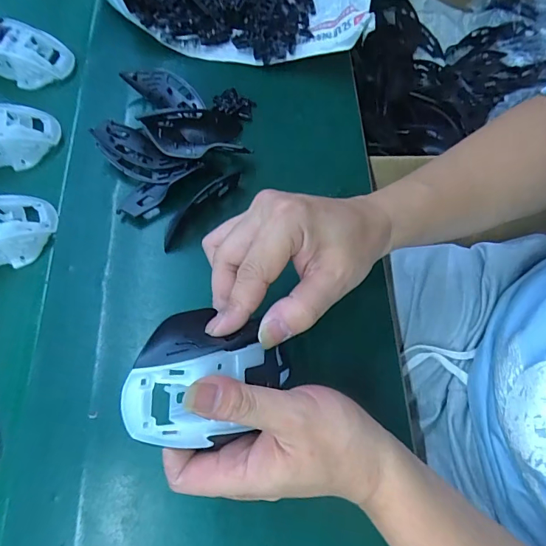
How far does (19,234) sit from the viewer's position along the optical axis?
361 millimetres

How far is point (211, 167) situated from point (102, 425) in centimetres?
25.4

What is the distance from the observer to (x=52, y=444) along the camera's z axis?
0.308 metres

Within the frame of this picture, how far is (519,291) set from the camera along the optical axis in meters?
0.389

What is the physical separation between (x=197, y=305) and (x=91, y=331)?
3.52 inches

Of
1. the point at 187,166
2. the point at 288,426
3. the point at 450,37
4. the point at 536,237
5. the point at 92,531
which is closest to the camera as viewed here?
the point at 288,426

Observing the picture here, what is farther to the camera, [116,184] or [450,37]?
[450,37]

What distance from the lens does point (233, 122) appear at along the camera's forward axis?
42.7 centimetres

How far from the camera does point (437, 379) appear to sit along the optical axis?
1.321 ft

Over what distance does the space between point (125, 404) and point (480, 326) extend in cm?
34.3

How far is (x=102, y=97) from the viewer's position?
455mm

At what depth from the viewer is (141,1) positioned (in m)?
0.478

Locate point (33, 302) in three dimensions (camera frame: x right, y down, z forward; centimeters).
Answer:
(-21.0, 2.6, 36.0)

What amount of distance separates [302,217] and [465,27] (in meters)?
0.607

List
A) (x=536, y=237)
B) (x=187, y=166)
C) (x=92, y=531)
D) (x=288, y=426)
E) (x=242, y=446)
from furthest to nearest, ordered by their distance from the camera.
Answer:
1. (x=536, y=237)
2. (x=187, y=166)
3. (x=92, y=531)
4. (x=242, y=446)
5. (x=288, y=426)

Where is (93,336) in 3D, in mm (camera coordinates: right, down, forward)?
(-148, 52, 338)

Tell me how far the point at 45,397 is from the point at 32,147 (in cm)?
24.5

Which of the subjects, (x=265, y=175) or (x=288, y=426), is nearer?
(x=288, y=426)

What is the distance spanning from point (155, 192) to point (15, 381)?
19.8 cm

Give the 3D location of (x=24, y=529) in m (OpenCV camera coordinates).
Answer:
(-0.173, 0.178, 0.285)

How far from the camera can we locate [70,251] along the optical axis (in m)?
0.369

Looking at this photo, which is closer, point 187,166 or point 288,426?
point 288,426

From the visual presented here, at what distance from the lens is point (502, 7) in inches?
24.70
